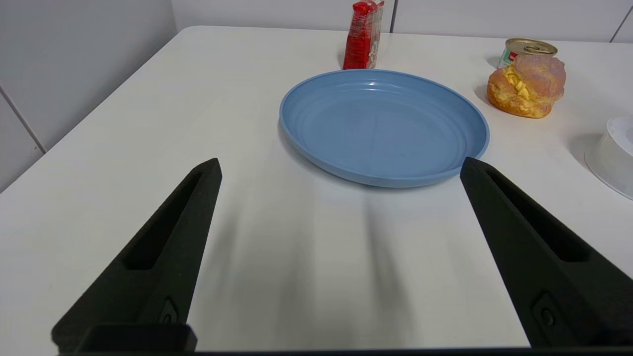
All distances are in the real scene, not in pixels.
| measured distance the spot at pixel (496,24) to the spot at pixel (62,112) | 66.8 centimeters |
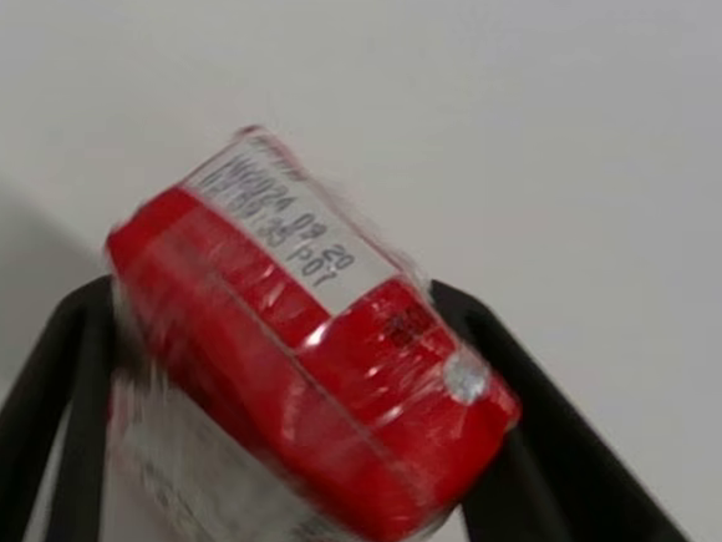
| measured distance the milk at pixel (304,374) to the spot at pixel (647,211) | 15.4 centimeters |
